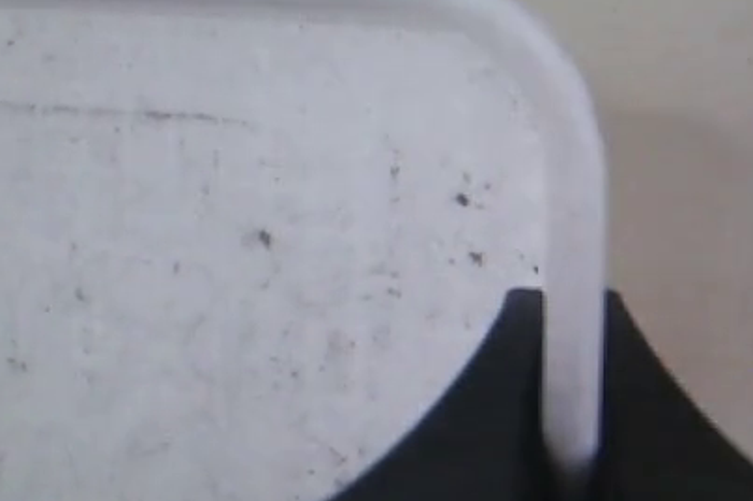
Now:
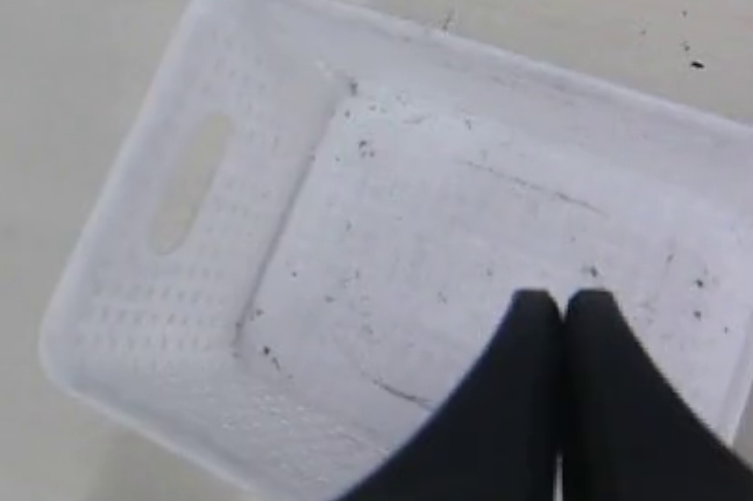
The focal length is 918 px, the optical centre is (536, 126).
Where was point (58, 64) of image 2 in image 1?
out of view
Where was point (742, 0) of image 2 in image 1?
out of view
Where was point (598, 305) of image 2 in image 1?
on the gripper
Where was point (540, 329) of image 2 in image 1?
on the gripper
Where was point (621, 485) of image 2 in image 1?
on the gripper
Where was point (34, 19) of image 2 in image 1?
out of view
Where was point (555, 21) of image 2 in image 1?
out of view
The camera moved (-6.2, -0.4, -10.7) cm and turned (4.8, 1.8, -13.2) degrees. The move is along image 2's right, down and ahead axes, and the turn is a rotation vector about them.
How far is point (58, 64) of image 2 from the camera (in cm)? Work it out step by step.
In image 1: out of view, so can't triangulate
Estimated depth ≈ 44.7 cm
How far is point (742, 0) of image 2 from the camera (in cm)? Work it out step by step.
In image 1: out of view, so can't triangulate
Estimated depth ≈ 35.9 cm
